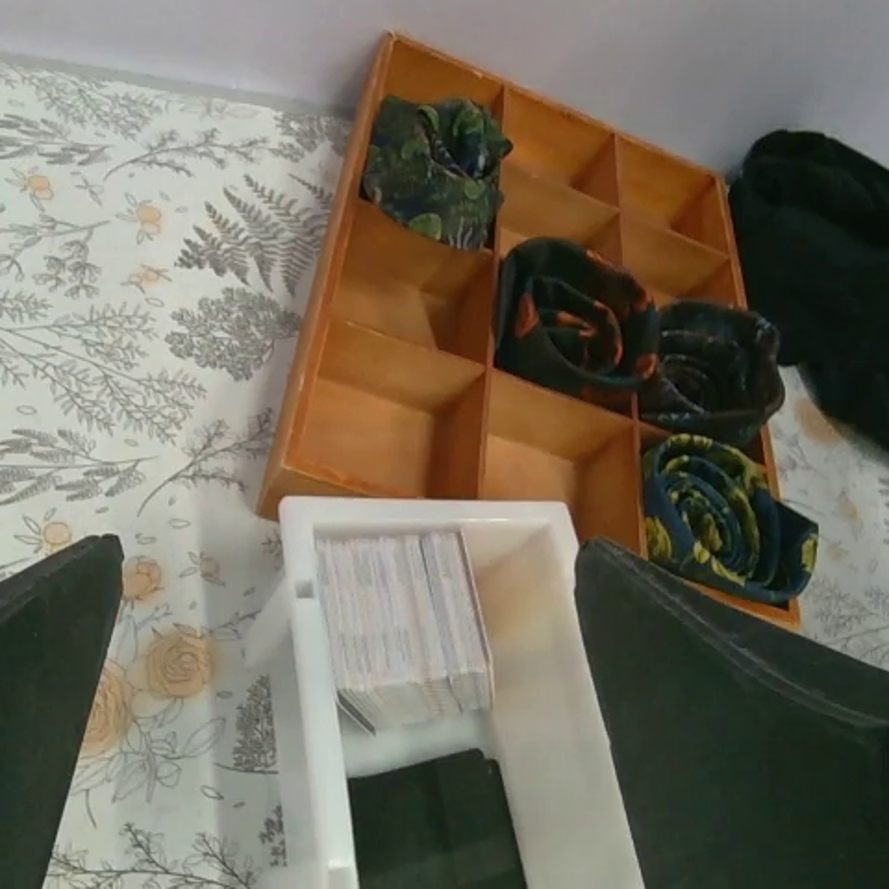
how far ahead along the gripper direction is the white box located at column 539, row 732
Answer in centimetres. Round it. -> 4
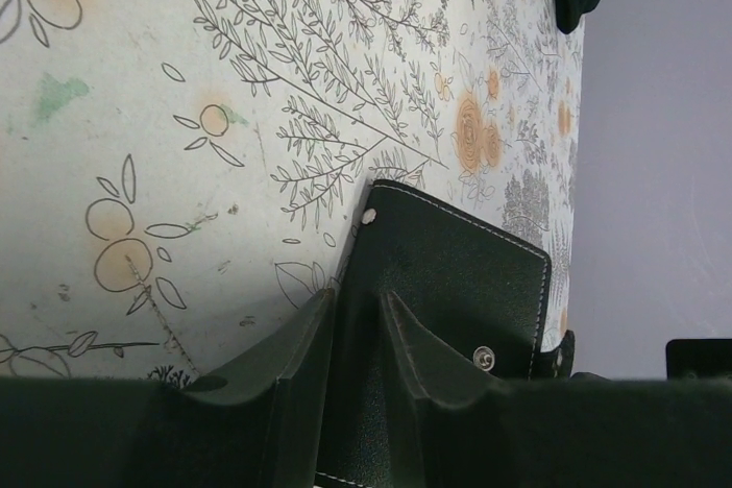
how far ahead along the gripper direction is the black card holder located at column 464, row 273
Answer in centimetres. Round it. -> 2
